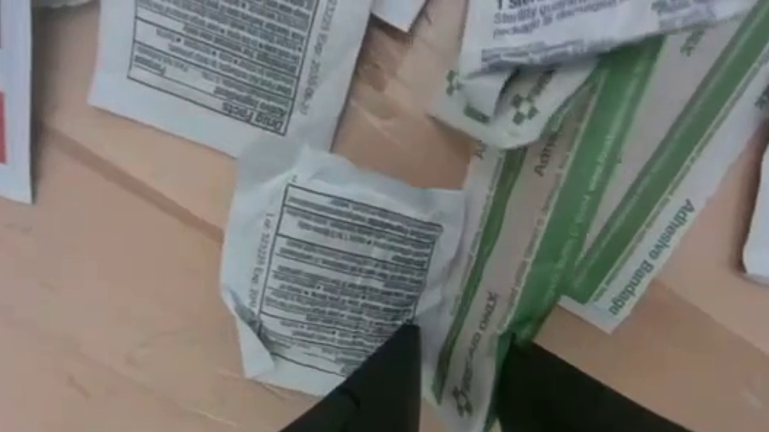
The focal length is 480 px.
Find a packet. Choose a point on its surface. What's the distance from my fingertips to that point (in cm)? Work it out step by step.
Where the fingertips would meet: at (458, 344), depth ~ 10.9 cm
Packet: at (228, 72), depth ~ 9.3 cm
Forward = object depth - fingertip depth = 9.3 - 10.9 = -1.6 cm
Right of the fingertips ~ -4.7 cm
Down from the fingertips ~ -5.6 cm
Total distance = sqrt(forward**2 + right**2 + down**2) = sqrt((-1.6)**2 + (-4.7)**2 + (-5.6)**2) = 7.5 cm
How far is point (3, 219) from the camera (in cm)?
10.0
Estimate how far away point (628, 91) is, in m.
0.088
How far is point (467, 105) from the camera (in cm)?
9.2
